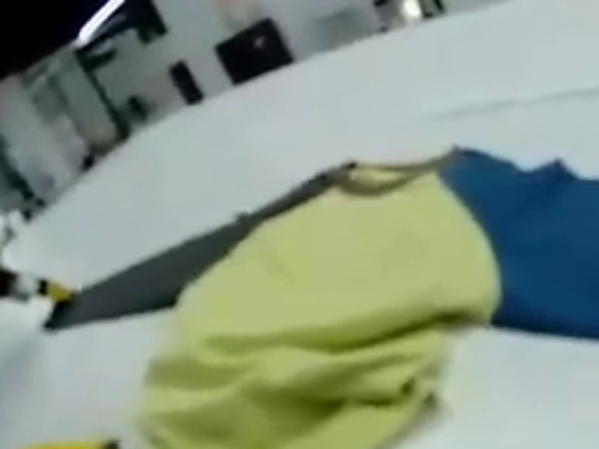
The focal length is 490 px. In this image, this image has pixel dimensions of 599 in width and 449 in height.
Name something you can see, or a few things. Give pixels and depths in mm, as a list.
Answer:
- black sleeve (176,267): 549 mm

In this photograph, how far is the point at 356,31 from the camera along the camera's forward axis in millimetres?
3131

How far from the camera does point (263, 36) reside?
2.772 m

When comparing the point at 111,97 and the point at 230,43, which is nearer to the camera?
the point at 230,43

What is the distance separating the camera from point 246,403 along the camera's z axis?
0.248 meters

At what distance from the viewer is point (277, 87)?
1.221 meters

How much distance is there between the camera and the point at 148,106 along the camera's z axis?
5.462m

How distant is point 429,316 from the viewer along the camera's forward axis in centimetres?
26.8

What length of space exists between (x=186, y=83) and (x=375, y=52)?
2831mm

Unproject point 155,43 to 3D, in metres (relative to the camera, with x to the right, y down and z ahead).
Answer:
(-1.132, -1.363, 3.455)

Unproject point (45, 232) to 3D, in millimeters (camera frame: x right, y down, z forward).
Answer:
(-725, 23, 1259)

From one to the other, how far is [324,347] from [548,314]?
4.93 inches

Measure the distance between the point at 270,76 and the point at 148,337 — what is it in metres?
1.143

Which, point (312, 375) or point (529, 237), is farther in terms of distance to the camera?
point (529, 237)

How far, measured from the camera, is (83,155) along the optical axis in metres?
5.673

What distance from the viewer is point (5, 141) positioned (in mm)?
5037

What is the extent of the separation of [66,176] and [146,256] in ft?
18.443

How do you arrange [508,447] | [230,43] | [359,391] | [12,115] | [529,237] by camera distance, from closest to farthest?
1. [508,447]
2. [359,391]
3. [529,237]
4. [230,43]
5. [12,115]
